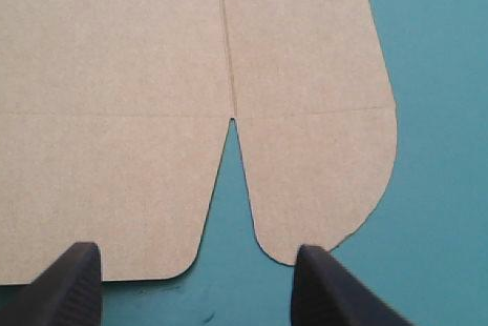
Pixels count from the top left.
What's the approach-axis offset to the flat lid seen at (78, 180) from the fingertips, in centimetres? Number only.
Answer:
16.3
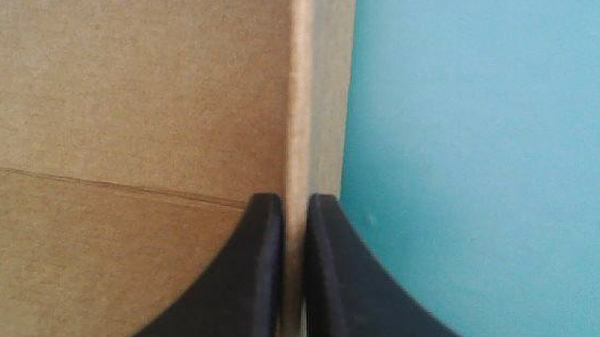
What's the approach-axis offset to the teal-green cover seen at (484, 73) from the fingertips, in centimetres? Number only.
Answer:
13.3
